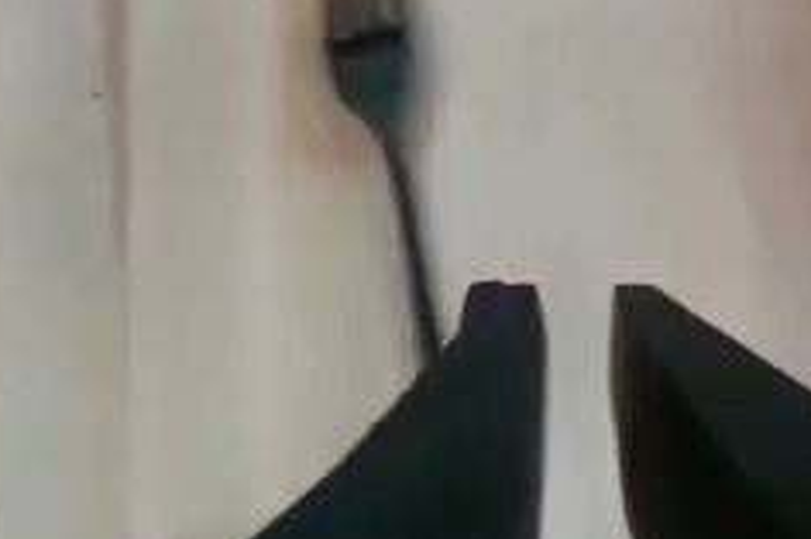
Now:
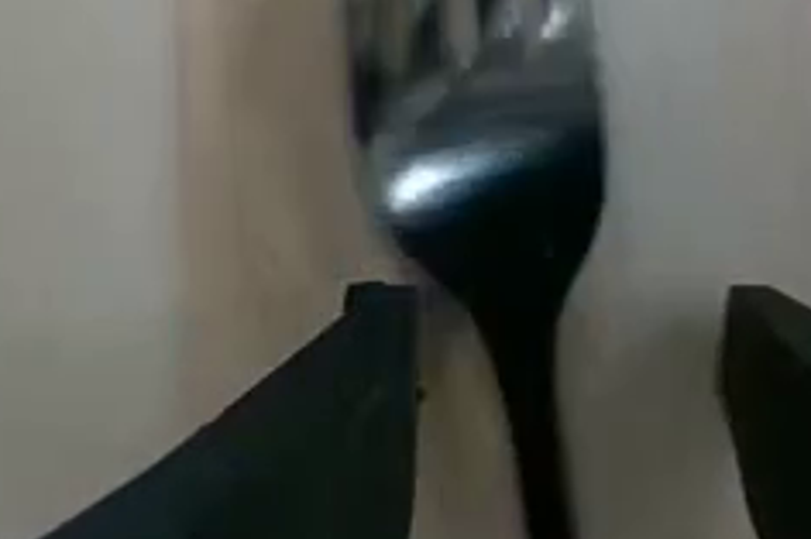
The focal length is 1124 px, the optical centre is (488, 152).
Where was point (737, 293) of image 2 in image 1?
on the gripper
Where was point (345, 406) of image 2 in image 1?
on the gripper
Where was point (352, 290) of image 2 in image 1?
on the gripper
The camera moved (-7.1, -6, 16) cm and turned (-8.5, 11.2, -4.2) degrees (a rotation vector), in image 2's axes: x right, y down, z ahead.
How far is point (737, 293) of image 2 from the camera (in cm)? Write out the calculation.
In image 1: it moves with the camera, so can't triangulate
Estimated depth ≈ 10.5 cm
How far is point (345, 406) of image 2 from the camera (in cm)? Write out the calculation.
In image 1: it moves with the camera, so can't triangulate
Estimated depth ≈ 7.7 cm
